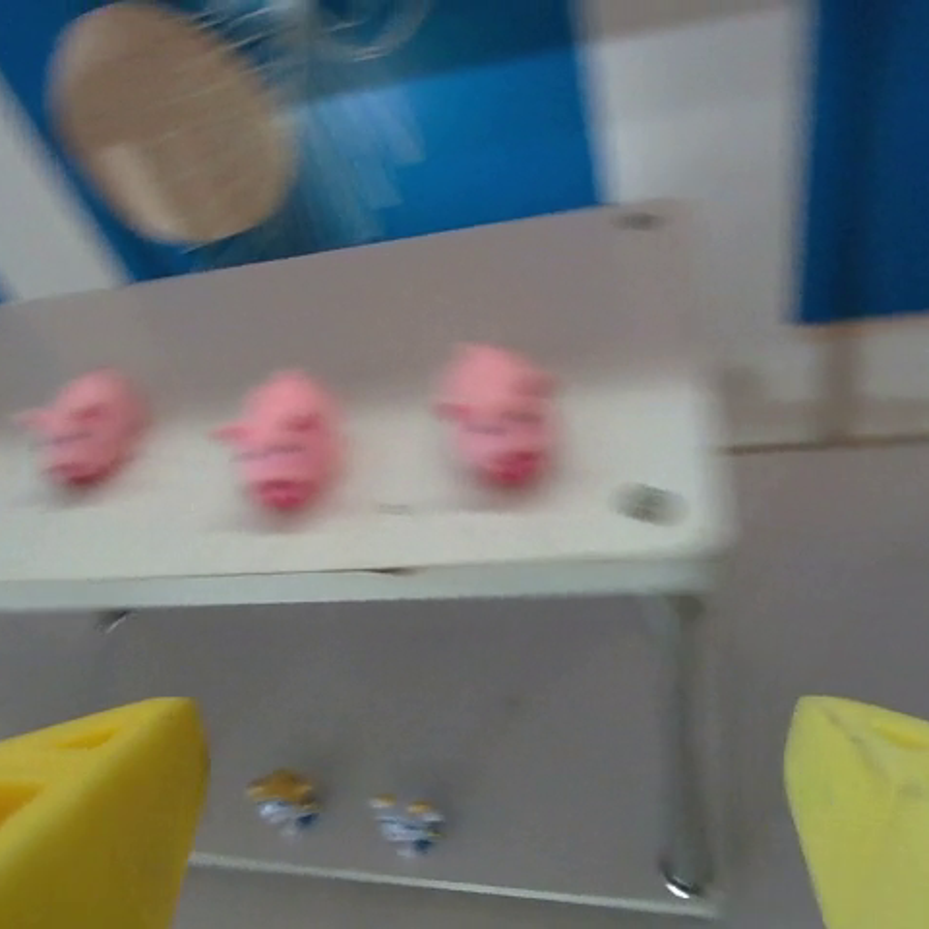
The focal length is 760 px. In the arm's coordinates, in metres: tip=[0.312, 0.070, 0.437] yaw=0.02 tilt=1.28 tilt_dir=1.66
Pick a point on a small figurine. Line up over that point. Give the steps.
Small figurine: at (91, 426)
Where the gripper would land: (584, 917)
Offset right in the picture ~ -0.165 m
Offset up in the picture ~ 0.163 m
Picture right, in the arm's axes = (cos(yaw), sin(yaw)) = (cos(0.02), sin(0.02)) = (1.000, 0.020)
Picture up, in the arm's axes = (-sin(yaw), cos(yaw)) = (-0.020, 1.000)
Move = offset right * picture right + offset up * picture up = -0.165 * (1.000, 0.020) + 0.163 * (-0.020, 1.000) = (-0.168, 0.160) m
New position = tip + move = (0.312, 0.070) + (-0.168, 0.160) = (0.144, 0.230) m
Distance to move = sqrt((-0.168)**2 + 0.160**2) = 0.232 m
Lined up already (within 0.02 m)? 0.232 >= 0.02, so no
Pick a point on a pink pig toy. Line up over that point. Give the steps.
Pink pig toy: at (285, 434)
Where the gripper would land: (584, 917)
Offset right in the picture ~ -0.079 m
Offset up in the picture ~ 0.133 m
Picture right, in the arm's axes = (cos(yaw), sin(yaw)) = (cos(0.02), sin(0.02)) = (1.000, 0.020)
Picture up, in the arm's axes = (-sin(yaw), cos(yaw)) = (-0.020, 1.000)
Move = offset right * picture right + offset up * picture up = -0.079 * (1.000, 0.020) + 0.133 * (-0.020, 1.000) = (-0.082, 0.131) m
New position = tip + move = (0.312, 0.070) + (-0.082, 0.131) = (0.230, 0.201) m
Distance to move = sqrt((-0.082)**2 + 0.131**2) = 0.155 m
Lined up already (within 0.02 m)? 0.155 >= 0.02, so no
